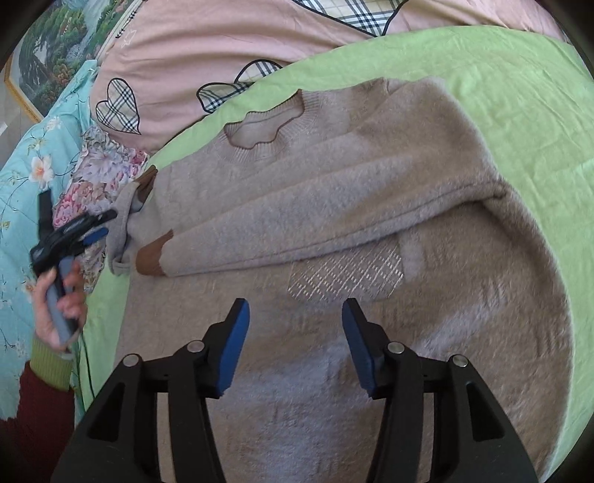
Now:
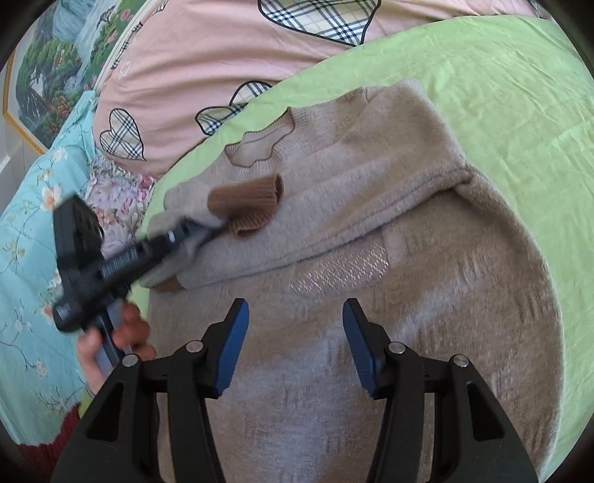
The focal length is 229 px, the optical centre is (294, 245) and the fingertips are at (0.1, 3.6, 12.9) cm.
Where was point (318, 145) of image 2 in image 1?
[329, 133]
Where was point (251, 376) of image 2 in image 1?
[237, 388]
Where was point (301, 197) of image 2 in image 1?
[307, 187]
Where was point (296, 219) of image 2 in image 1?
[299, 211]
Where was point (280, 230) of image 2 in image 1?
[279, 221]
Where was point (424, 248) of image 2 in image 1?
[444, 264]
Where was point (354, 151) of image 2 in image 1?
[370, 144]
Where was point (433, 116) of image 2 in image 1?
[463, 120]
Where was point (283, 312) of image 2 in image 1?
[276, 318]
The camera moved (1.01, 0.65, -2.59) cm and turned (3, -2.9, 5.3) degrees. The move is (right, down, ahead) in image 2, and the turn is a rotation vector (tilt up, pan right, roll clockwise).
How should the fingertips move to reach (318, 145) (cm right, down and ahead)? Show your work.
Same point in image 1: (329, 133)
Lens distortion: small
Corrected for the turn = (329, 133) rotated by (-3, 2.9, -5.3) degrees = (330, 143)
Shift in x = 330 - 318 = 12 px
Pixels from centre = 330 - 294 = 36 px
Depth = (focal length · move right - pixels from centre · move ahead) / shift = (229 · 1.01 - 36 · (-2.59)) / 12 = (231.29 - (-93.24)) / 12 = 324.53 / 12 = 27.0 cm
Right of the camera ≈ 3.1 cm
Down from the camera ≈ -12.6 cm
From the fingertips = (right, down, depth) - fingertips = (3.1, -12.6, 27.0) - (0.1, 3.6, 12.9) = (3.0, -16.2, 14.1) cm
Would the fingertips close on that exact spot? no
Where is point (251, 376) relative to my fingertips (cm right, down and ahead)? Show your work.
Same point in image 1: (237, 388)
Lens distortion: too large to triangulate
Depth ≈ 16.1 cm
Right of the camera ≈ -3.4 cm
Down from the camera ≈ 10.6 cm
From the fingertips = (right, down, depth) - fingertips = (-3.4, 10.6, 16.1) - (0.1, 3.6, 12.9) = (-3.5, 7.0, 3.2) cm
Would the fingertips close on that exact spot? no
